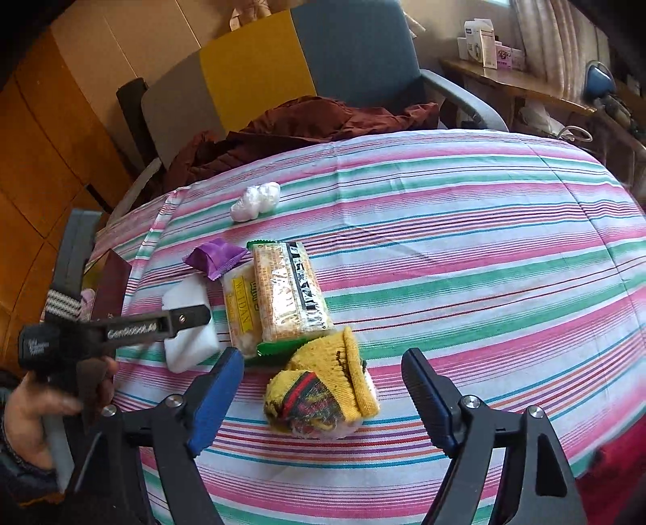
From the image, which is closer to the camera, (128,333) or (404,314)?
(128,333)

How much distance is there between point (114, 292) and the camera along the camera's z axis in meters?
0.276

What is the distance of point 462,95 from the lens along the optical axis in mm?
415

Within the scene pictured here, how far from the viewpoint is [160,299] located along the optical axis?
266 millimetres

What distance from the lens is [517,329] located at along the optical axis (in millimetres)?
146

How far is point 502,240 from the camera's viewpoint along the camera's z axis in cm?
19.0

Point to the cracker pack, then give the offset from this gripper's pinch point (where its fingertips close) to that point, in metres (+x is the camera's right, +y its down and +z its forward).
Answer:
(279,295), offset (-0.033, -0.027, 0.053)

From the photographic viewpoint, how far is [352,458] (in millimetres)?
133

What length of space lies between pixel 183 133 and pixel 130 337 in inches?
40.86

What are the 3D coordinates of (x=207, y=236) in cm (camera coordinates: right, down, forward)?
(-15.5, -6.2, 30.7)

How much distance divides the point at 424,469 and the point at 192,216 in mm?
425

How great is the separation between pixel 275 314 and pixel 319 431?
3.37 inches

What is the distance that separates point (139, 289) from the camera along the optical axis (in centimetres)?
29.2

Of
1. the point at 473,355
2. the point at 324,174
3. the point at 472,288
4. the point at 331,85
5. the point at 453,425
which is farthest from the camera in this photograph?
the point at 331,85

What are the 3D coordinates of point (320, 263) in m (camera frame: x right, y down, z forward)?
(-0.001, -0.018, 0.232)

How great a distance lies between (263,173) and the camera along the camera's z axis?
0.357 metres

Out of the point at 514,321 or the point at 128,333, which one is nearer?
the point at 128,333

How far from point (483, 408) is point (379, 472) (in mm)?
99
